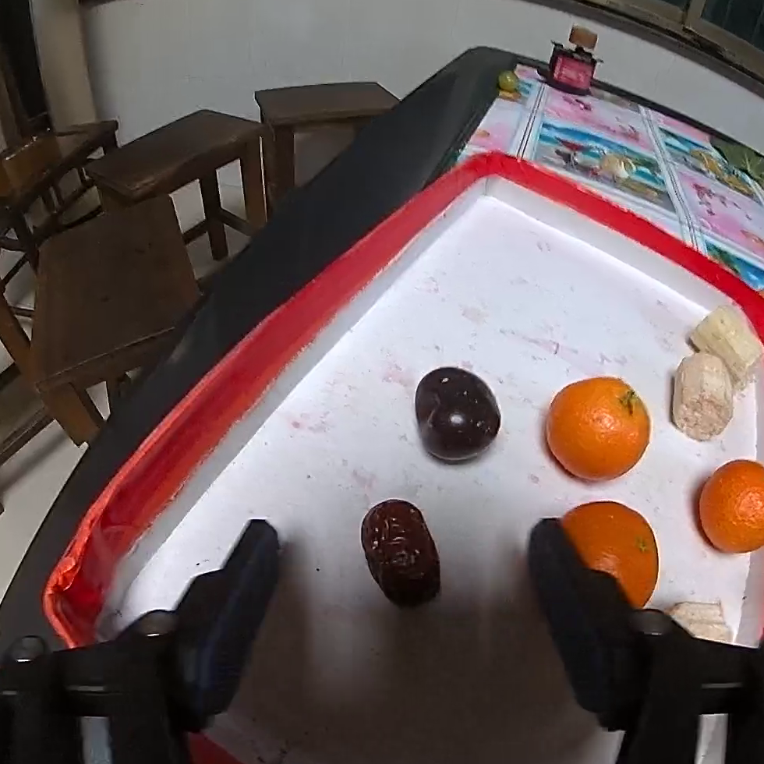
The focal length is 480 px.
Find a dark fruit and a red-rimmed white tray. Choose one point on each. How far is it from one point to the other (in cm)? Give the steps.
Dark fruit: pixel (455, 407), depth ~ 14.5 cm
Red-rimmed white tray: pixel (425, 744), depth ~ 10.7 cm
Gap in the image plane ~ 9.2 cm
Depth gap = 14.5 - 10.7 = 3.8 cm
Total distance = sqrt(gap in the image plane**2 + depth gap**2) = sqrt(9.2**2 + 3.8**2) = 10.0 cm
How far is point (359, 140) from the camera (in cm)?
31.6
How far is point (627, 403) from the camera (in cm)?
14.4
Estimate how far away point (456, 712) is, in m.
0.113
